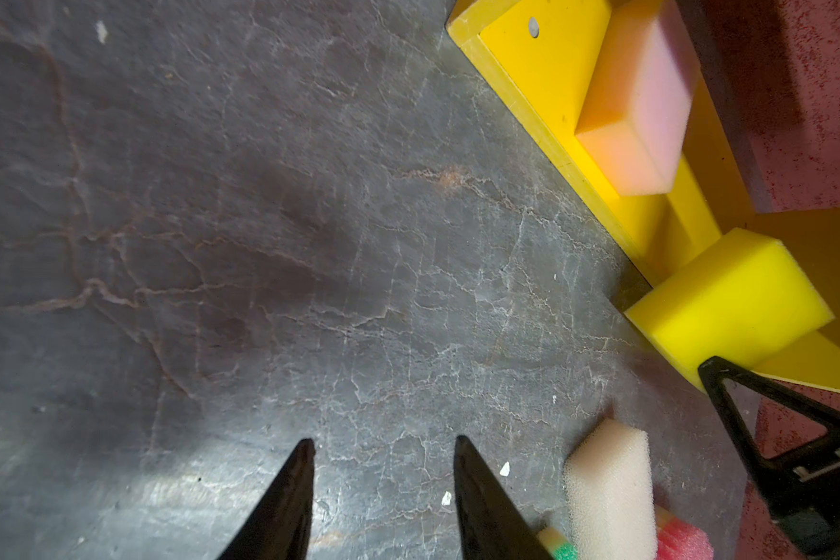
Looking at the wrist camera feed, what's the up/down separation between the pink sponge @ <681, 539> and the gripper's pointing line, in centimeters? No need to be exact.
down 23 centimetres

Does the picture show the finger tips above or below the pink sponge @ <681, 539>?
above

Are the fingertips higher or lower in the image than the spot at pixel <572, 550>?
higher

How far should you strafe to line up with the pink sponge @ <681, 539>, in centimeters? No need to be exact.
right 26 centimetres

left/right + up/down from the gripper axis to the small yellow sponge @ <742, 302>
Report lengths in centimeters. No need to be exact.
right 23 centimetres, then down 2 centimetres

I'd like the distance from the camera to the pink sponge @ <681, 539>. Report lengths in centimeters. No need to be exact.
28 centimetres

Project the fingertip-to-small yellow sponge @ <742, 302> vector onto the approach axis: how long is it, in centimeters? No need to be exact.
11 centimetres

